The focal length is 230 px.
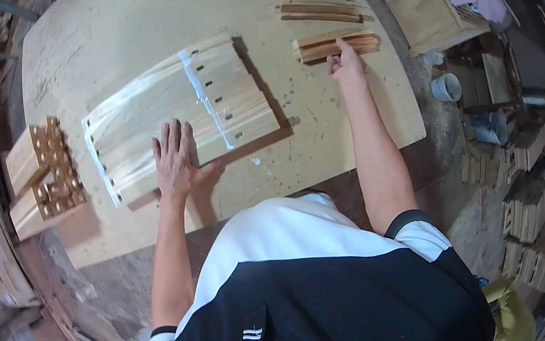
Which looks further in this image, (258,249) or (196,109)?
(196,109)

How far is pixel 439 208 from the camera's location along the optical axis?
4.819 ft

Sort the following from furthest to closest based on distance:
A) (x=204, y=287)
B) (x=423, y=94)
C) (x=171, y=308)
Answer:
(x=423, y=94)
(x=171, y=308)
(x=204, y=287)

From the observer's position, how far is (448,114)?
139.0 cm

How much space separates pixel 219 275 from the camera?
0.958ft

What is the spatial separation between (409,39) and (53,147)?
1.97 m

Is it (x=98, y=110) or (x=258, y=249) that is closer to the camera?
(x=258, y=249)

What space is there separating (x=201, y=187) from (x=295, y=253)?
0.32 meters

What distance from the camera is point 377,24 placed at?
0.51 metres

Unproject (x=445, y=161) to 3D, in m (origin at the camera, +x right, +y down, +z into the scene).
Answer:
(1.369, -0.095, 1.435)

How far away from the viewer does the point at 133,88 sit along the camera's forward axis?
0.46 meters

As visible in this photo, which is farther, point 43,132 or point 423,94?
point 423,94

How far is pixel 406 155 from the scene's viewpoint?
1.43 meters

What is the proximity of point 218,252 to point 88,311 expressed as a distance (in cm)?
224.1

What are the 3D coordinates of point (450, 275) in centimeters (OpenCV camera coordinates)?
(18.7, 10.1, 16.6)

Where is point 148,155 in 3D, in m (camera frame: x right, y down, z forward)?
(-0.285, -0.038, 0.479)

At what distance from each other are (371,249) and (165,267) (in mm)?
355

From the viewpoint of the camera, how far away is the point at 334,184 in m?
1.31

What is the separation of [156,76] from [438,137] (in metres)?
1.82

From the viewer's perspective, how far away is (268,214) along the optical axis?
1.206ft

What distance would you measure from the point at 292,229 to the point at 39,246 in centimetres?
243.6

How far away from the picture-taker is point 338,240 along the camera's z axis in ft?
0.87

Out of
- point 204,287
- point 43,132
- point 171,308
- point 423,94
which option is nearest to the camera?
point 204,287
